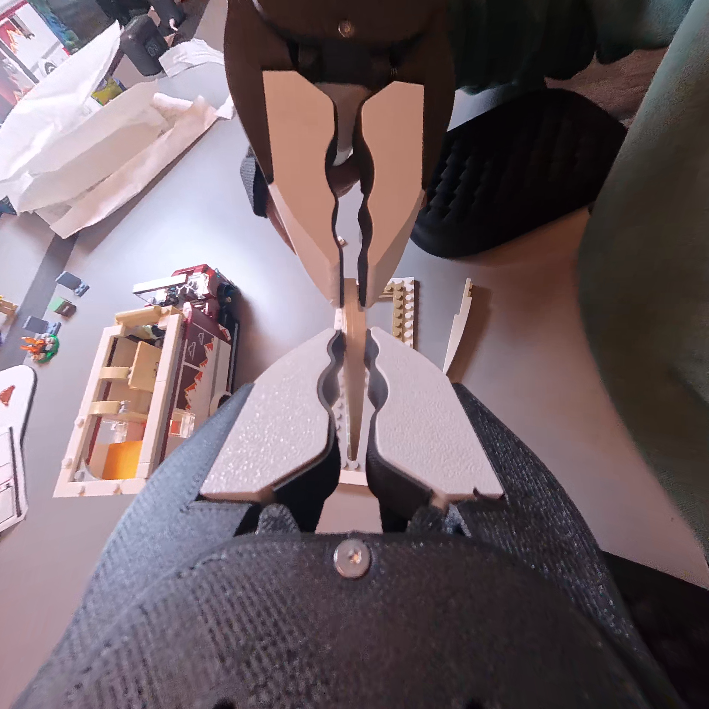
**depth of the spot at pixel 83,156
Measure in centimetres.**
It's roughly 36.8 centimetres from the lens.

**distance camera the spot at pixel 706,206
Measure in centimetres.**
Looks like 13.7 centimetres.

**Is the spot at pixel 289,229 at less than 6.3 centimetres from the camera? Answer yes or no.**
No.

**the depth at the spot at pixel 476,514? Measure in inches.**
2.4 inches, roughly.

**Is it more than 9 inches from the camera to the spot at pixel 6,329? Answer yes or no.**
Yes.

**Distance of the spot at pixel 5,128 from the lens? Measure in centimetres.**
Depth: 30.8 centimetres.

